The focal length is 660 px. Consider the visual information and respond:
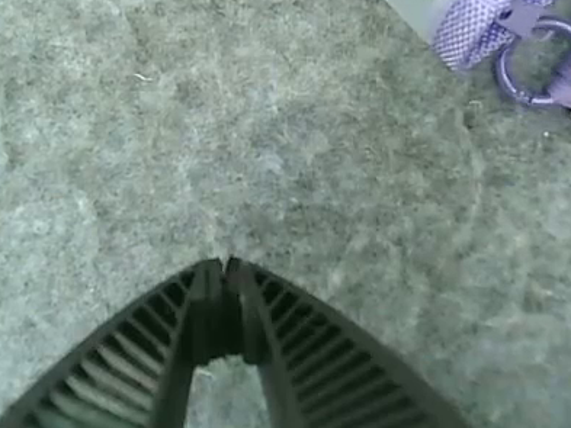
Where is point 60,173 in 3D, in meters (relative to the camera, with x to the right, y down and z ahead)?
(-0.059, -0.011, 0.170)

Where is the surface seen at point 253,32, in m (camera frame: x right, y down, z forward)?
(-0.009, -0.049, 0.175)

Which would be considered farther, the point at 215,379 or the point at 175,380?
the point at 215,379

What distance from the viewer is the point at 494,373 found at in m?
0.168

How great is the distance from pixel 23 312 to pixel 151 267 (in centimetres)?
3.3

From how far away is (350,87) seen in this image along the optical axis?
0.174 metres

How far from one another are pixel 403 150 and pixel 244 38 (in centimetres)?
5.2

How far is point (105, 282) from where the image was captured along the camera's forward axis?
16.7 centimetres

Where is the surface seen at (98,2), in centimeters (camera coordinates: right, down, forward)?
(-5.1, -5.8, 17.5)

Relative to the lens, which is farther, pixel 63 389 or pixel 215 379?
pixel 215 379

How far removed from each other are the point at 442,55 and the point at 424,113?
16mm

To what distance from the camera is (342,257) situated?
170 millimetres

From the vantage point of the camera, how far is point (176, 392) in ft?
0.337

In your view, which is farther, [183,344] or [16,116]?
[16,116]

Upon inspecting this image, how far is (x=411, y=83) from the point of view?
17.4 cm

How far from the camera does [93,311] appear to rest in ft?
0.544

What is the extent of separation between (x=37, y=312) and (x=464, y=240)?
0.109m

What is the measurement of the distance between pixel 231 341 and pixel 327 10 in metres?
0.097

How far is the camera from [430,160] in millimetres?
172

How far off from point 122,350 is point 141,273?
2.66 inches

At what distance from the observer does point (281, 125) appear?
172mm
